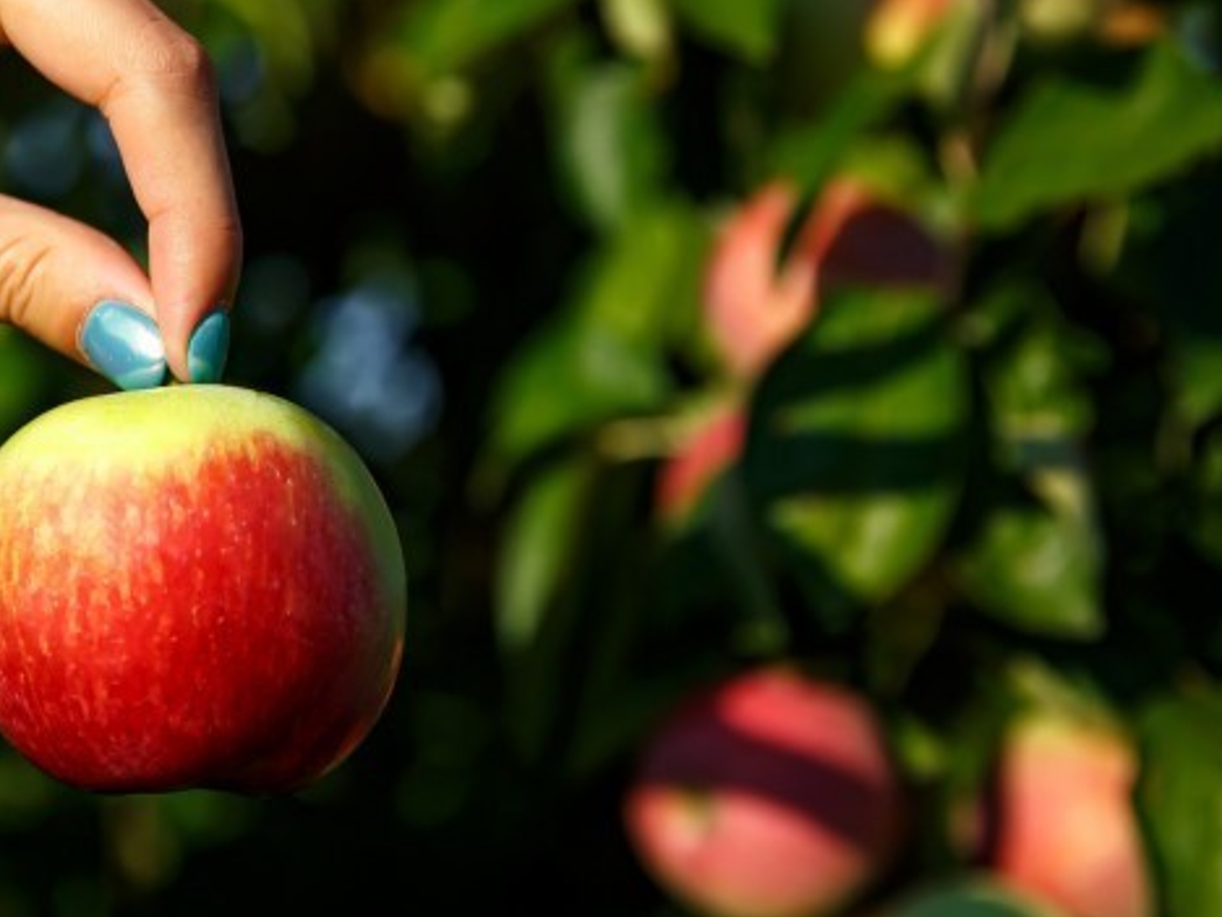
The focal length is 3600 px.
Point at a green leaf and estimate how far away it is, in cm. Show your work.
Position in the image: (862, 442)
Edges: (839, 591), (883, 293)
Size in pixels = √((883 - 839)² + (591 - 293)²) = 301 px
Actual size ≈ 6.3 cm
Distance from the camera = focal length × actual size / size in pixels = 3600 × 6.3 / 301 = 75.3 cm
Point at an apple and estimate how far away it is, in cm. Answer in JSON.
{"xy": [178, 591], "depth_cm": 57.5}
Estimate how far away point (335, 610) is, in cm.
58.0
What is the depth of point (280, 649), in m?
0.574
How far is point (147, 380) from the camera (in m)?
0.580
